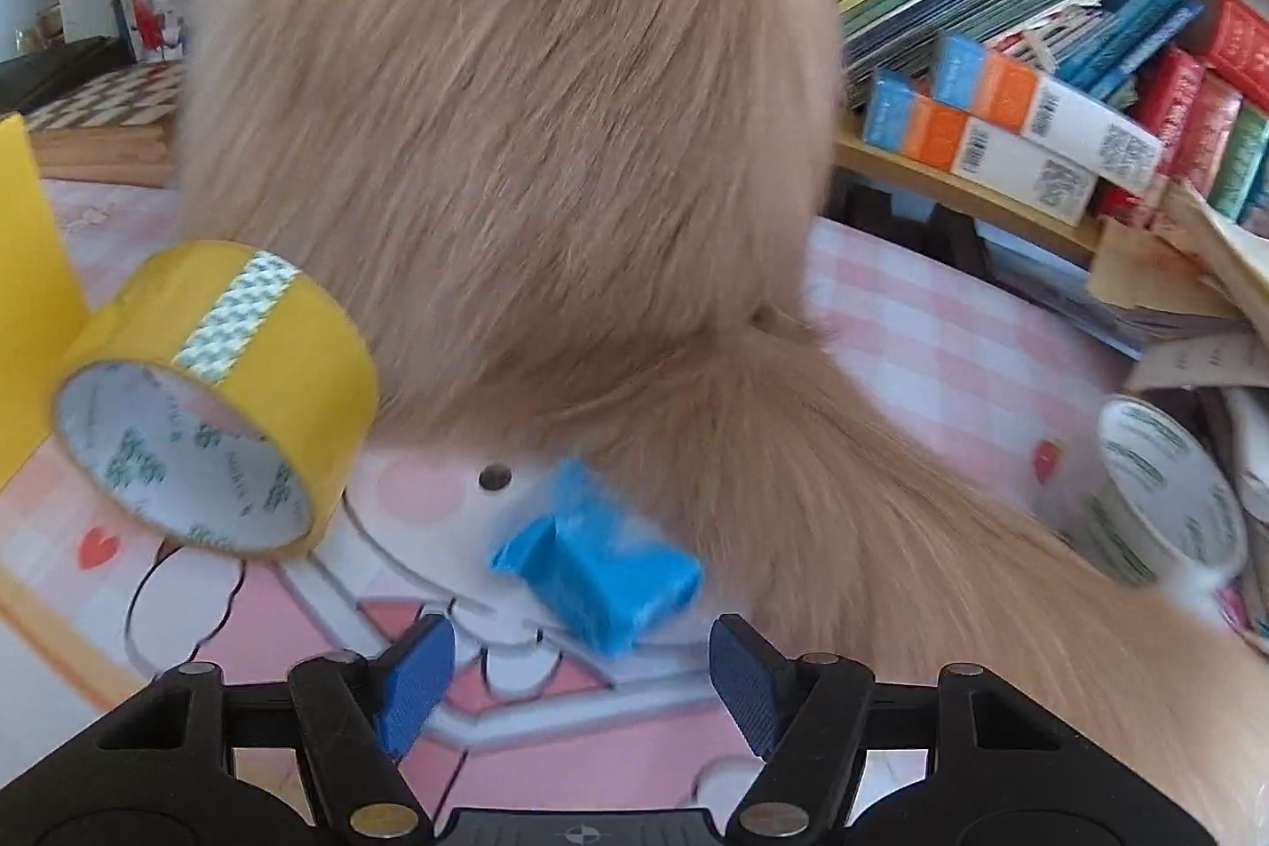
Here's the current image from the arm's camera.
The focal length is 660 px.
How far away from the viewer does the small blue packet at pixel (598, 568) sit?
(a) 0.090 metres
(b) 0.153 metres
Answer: (b)
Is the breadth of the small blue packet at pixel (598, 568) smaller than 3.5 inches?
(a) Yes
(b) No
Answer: (a)
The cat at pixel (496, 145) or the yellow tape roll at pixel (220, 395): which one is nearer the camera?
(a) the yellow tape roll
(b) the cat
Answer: (a)
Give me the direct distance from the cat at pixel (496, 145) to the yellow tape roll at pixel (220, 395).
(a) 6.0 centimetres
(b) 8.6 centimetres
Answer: (b)
